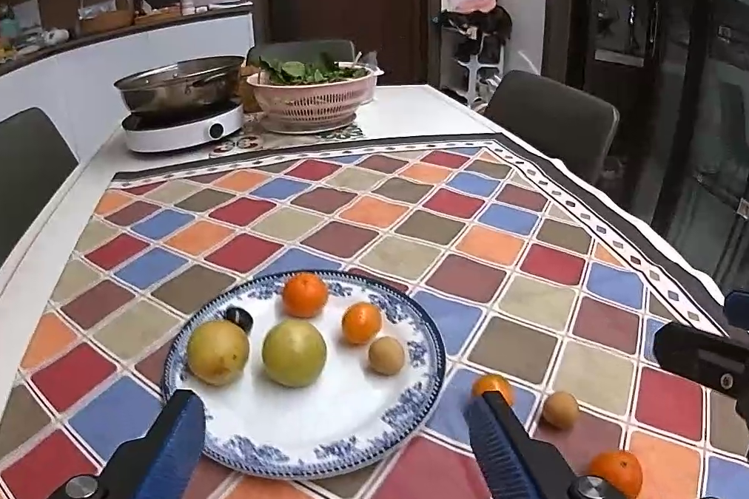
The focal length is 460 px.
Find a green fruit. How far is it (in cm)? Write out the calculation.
Location: (294, 346)
Opposite edges: (289, 387), (299, 319)
Size in pixels = √((299 − 289)² + (387 − 319)²) = 69 px
True size ≈ 4.9 cm
Distance from the camera = focal length × true size ÷ size in pixels = 460 × 4.9 ÷ 69 = 32.7 cm
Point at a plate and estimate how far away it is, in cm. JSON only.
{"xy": [335, 426], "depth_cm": 29.9}
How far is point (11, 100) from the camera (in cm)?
117.5
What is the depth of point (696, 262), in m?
1.186
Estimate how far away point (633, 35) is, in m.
2.017
